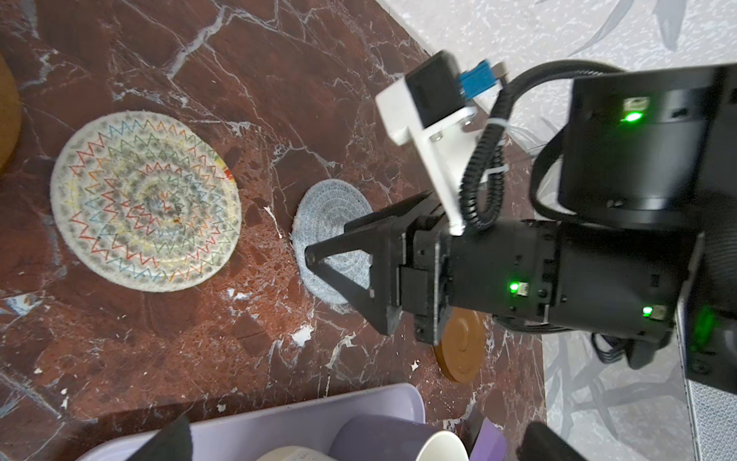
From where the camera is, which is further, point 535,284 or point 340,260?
point 340,260

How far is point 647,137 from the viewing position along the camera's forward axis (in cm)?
14.6

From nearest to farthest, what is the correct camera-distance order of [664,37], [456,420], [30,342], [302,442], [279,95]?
[30,342] → [302,442] → [279,95] → [456,420] → [664,37]

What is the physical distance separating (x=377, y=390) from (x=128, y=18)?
0.326 meters

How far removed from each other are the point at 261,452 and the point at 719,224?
0.281 metres

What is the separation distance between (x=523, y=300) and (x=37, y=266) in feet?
0.849

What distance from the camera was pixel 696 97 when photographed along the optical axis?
140 mm

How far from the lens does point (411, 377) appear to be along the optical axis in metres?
0.373

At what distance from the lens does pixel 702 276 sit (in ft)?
0.498

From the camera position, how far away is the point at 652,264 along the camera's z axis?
16.7 centimetres

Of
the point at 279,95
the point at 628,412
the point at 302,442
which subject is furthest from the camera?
the point at 628,412

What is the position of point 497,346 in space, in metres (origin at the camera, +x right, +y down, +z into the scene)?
(0.198, 0.168, 0.530)

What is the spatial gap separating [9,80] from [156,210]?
8.6 cm

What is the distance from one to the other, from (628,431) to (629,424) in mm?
11

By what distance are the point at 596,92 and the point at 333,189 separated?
211mm

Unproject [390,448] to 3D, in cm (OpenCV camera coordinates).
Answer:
(1.6, 14.9, 24.5)

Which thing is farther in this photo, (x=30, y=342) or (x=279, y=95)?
(x=279, y=95)

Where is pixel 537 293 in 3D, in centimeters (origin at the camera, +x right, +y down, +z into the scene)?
(9.0, 3.2, 18.7)

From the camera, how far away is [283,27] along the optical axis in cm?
31.4

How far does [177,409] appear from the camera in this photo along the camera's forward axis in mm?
205

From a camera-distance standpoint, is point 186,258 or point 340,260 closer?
point 186,258

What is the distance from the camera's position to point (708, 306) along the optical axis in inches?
5.67

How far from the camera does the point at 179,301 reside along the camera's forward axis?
21.6 cm
